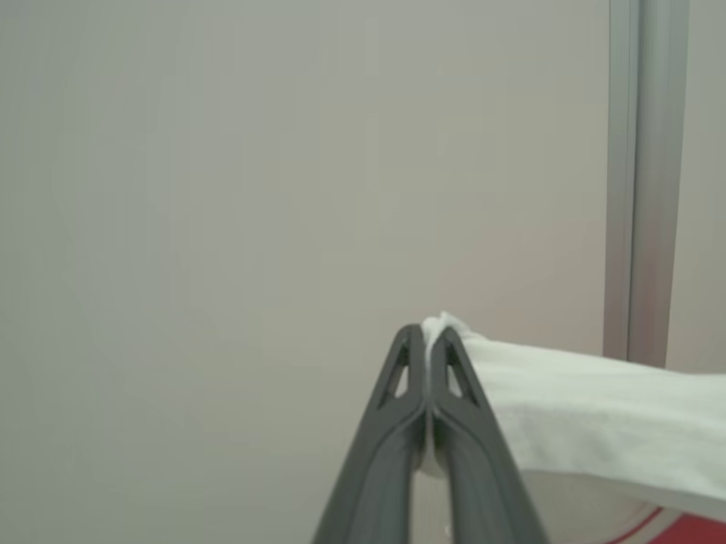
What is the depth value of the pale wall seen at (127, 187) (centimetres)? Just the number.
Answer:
32.6
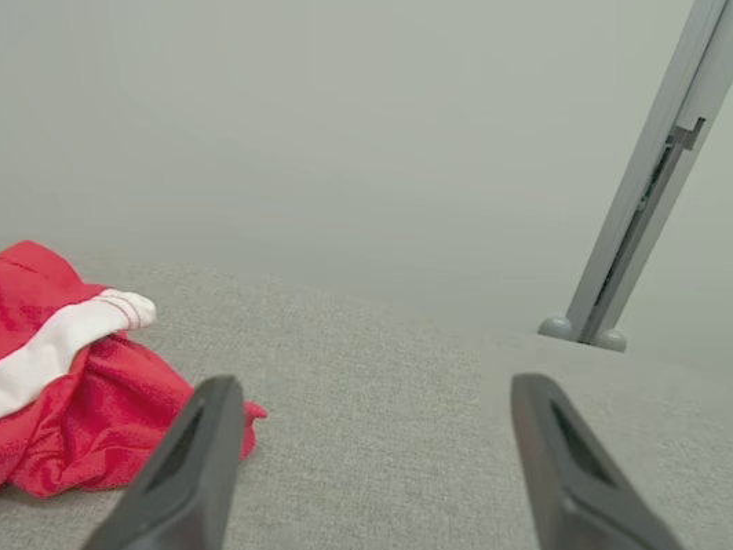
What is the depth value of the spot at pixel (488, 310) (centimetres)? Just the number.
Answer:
81.2
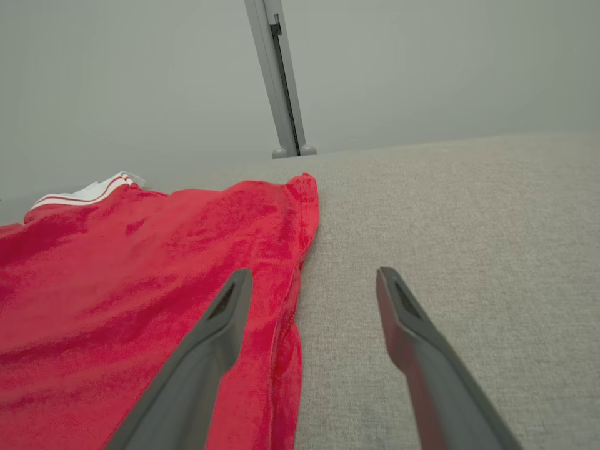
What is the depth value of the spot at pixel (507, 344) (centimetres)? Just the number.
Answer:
16.8
